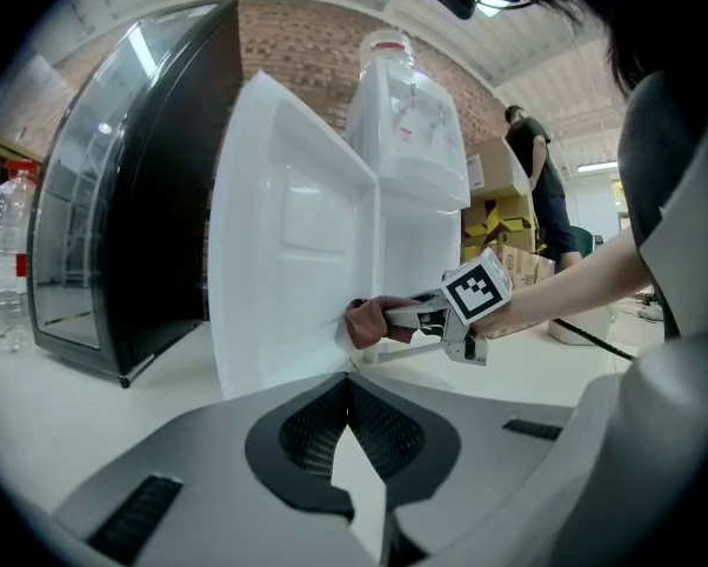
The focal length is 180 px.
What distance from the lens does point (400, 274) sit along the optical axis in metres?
0.615

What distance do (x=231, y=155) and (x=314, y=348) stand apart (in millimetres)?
255

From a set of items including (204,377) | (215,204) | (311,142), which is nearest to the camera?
(215,204)

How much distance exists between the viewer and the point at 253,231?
0.124 m

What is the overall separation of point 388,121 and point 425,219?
0.295 m

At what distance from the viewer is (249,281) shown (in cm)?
12.6

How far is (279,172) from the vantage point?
0.585ft

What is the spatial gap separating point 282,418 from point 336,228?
277mm

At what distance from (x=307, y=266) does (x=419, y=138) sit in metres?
0.479

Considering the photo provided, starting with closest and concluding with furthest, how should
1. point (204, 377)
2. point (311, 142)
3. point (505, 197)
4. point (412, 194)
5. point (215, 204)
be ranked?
point (215, 204) < point (311, 142) < point (204, 377) < point (412, 194) < point (505, 197)

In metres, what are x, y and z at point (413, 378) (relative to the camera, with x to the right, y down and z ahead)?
(0.117, 0.186, 0.314)

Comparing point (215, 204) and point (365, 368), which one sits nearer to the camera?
point (215, 204)

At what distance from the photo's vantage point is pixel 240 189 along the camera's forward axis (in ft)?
0.362

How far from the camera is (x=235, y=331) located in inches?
4.59

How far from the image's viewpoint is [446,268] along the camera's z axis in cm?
49.6

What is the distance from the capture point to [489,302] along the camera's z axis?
0.185m

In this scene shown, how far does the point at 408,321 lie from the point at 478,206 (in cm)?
76.4

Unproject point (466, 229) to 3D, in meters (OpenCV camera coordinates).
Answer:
(0.542, -0.259, 0.755)

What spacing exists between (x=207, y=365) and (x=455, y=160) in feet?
2.685

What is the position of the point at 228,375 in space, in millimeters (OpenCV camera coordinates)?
(-99, 73, 114)

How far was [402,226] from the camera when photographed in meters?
0.576

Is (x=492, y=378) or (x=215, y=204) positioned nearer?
(x=215, y=204)

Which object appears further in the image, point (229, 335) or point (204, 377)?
point (204, 377)
